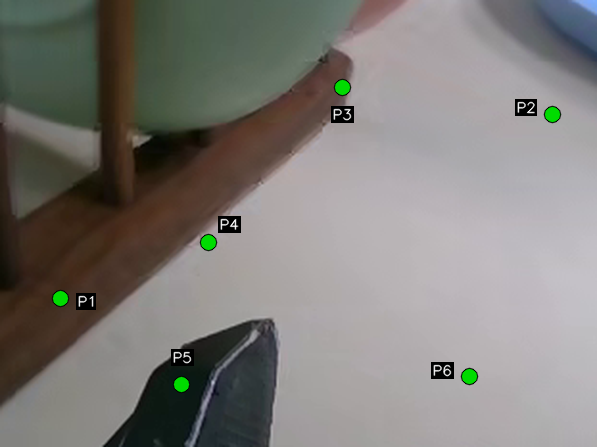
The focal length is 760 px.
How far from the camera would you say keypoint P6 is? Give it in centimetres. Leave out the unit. 19.4
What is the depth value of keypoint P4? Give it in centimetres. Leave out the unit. 22.2
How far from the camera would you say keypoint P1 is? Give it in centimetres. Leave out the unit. 17.5
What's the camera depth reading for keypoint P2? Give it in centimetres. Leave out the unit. 32.4
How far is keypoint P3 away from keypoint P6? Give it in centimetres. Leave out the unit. 13.1
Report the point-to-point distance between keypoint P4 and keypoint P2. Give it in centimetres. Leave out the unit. 17.8
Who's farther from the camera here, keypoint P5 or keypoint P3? keypoint P3
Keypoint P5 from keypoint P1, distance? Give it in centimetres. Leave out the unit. 10.5
